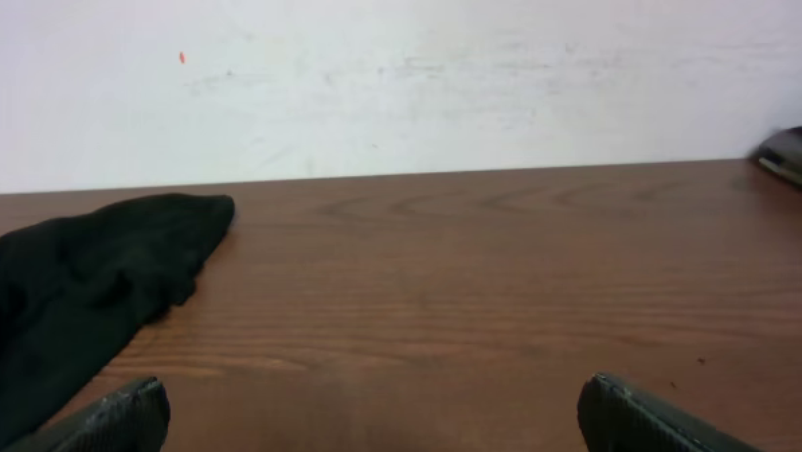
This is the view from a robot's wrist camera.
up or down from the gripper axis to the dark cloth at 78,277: down
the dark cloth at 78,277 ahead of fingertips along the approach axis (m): 0.254
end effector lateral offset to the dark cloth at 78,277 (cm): 25.9 left
